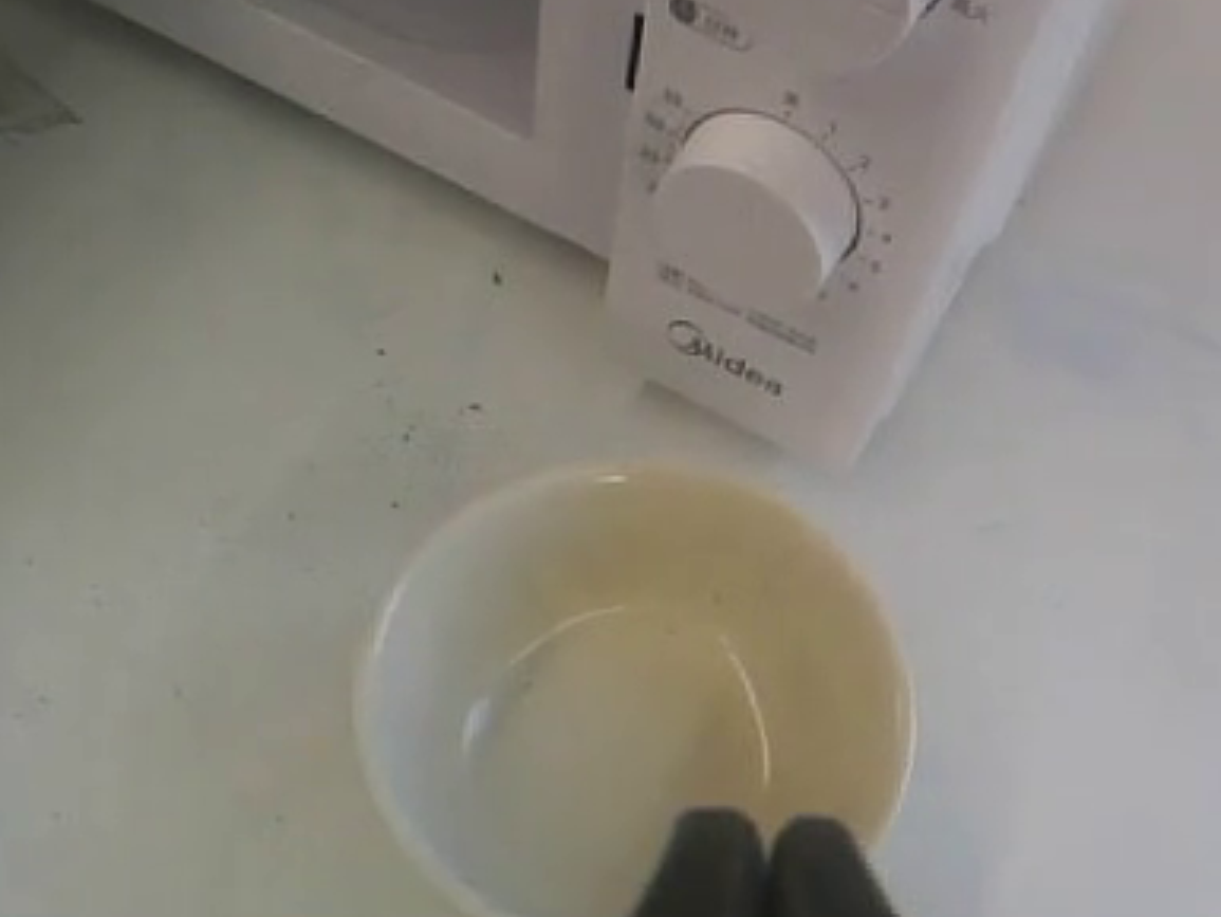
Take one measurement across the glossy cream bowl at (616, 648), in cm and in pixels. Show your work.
True size ≈ 12.6 cm
Edge pixels: (374, 795), (870, 592)
Apparent size = √((870 − 374)² + (795 − 592)²) = 536 px
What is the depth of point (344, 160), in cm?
49.3
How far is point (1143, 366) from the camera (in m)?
0.504
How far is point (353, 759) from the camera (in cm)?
39.1
